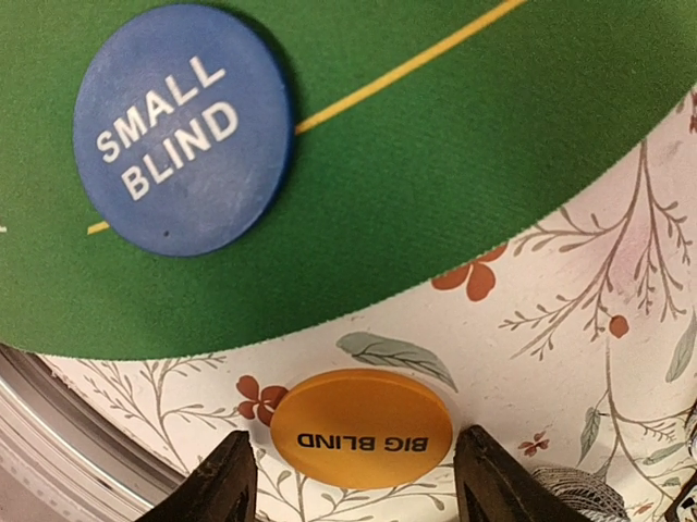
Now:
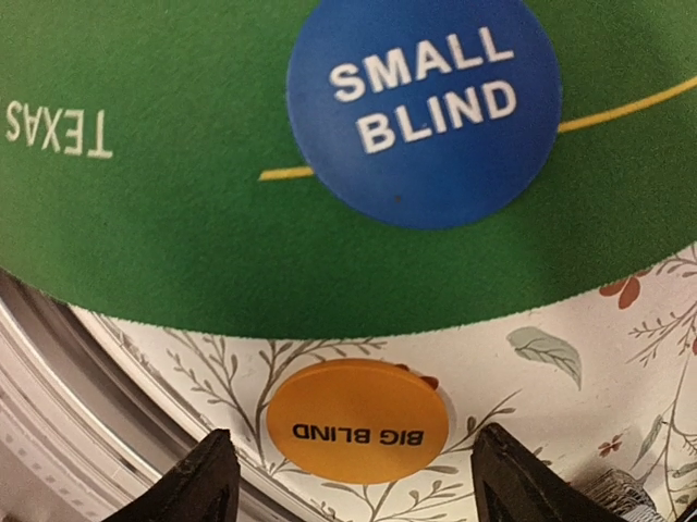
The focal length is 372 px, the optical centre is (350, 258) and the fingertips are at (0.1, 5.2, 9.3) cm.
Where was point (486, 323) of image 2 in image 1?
[301, 333]
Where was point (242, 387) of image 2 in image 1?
[141, 402]
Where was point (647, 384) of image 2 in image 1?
[555, 377]
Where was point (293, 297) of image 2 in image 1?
[138, 324]
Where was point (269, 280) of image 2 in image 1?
[119, 312]
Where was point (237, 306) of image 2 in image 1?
[108, 335]
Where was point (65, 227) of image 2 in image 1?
out of view
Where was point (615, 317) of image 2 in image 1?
[470, 310]
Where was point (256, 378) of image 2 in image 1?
[146, 394]
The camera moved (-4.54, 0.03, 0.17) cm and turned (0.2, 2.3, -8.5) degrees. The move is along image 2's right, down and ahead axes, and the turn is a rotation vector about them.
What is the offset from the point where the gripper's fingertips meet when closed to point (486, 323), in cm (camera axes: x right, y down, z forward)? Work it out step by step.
Same point in image 1: (301, 333)
Lens distortion: small
Corrected for the turn = (301, 333) rotated by (-0.2, -2.3, 8.5) degrees = (275, 326)
Parallax in x = 275 - 486 = -211 px
Pixels from centre = 275 - 350 = -75 px
Depth = (focal length · move right - pixels from centre · move ahead) / parallax = (372 · (-4.54) - (-75) · 0.17) / (-211) = (-1688.88 - (-12.75)) / (-211) = -1676.13 / (-211) = 7.9 cm
Right of the camera ≈ 3.1 cm
Down from the camera ≈ 1.5 cm
Offset = (right, down, depth) - fingertips = (3.1, 1.5, 7.9) - (0.1, 5.2, 9.3) = (3.0, -3.7, -1.4) cm
Is that point where the fingertips would close? no
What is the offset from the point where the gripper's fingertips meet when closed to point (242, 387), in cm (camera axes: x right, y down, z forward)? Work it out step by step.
Same point in image 1: (141, 402)
Lens distortion: too large to triangulate
Depth ≈ 9.1 cm
Right of the camera ≈ -2.9 cm
Down from the camera ≈ 3.4 cm
Offset = (right, down, depth) - fingertips = (-2.9, 3.4, 9.1) - (0.1, 5.2, 9.3) = (-3.0, -1.8, -0.2) cm
Is that point where the fingertips would close? no
